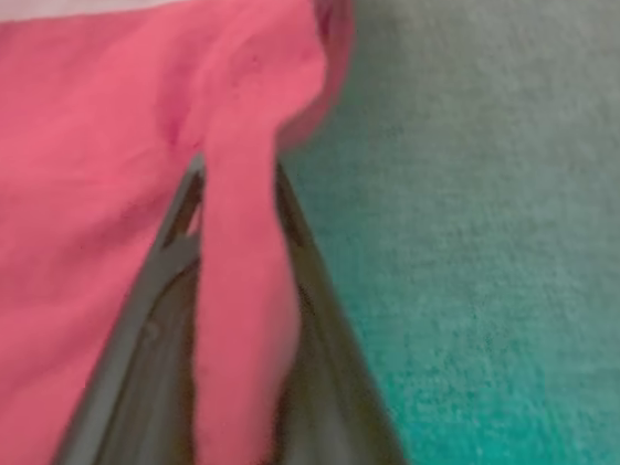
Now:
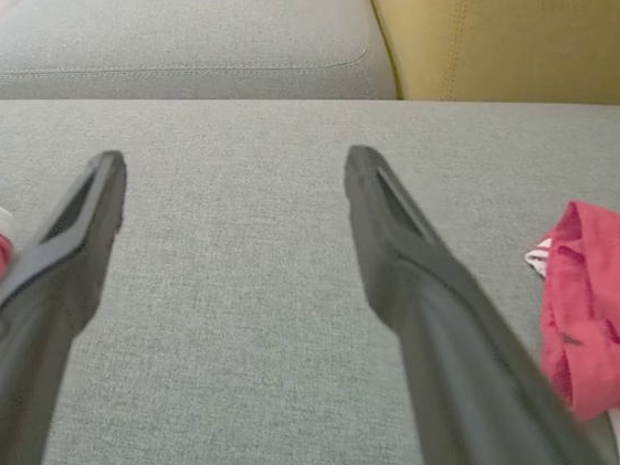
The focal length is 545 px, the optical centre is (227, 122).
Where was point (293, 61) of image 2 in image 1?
out of view
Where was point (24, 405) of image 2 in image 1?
on the gripper
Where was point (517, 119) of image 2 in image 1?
out of view
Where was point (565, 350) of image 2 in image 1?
out of view
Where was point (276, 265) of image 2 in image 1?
out of view
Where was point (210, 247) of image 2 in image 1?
out of view
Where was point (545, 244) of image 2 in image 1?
out of view
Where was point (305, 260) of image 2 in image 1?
out of view
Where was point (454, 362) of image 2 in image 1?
on the gripper
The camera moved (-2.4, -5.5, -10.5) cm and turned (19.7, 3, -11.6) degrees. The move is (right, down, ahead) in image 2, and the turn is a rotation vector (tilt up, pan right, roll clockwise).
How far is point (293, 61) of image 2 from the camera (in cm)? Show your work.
In image 1: out of view, so can't triangulate
Depth by eye ≈ 61.3 cm
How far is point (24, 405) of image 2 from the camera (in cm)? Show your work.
In image 1: it moves with the camera, so can't triangulate
Depth by eye ≈ 6.5 cm
